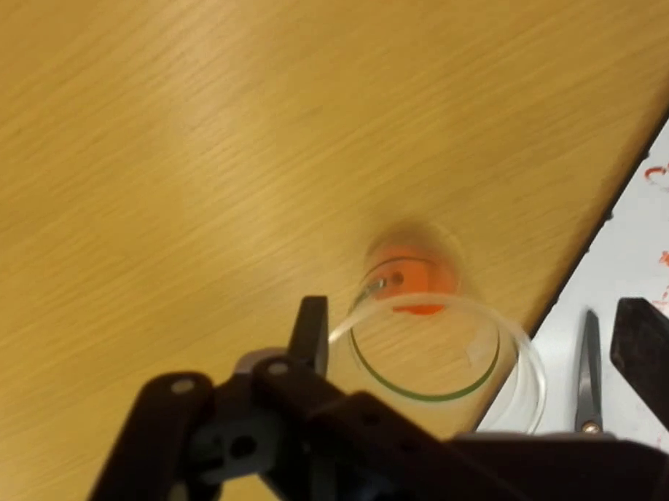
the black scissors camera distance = 329 mm
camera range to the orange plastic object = 268 mm
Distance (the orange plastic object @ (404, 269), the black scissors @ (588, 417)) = 163 mm
